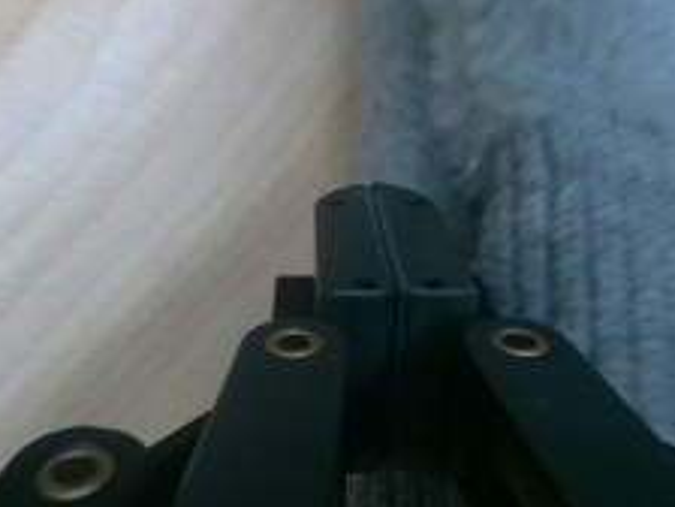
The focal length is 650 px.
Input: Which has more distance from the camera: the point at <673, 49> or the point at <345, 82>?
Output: point at <345, 82>
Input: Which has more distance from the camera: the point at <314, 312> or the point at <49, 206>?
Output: point at <49, 206>
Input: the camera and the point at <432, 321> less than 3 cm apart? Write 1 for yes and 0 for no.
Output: 0
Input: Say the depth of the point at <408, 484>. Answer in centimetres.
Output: 9.4
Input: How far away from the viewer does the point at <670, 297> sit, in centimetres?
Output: 10.3
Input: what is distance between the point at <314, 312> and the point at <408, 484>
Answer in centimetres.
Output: 2.8
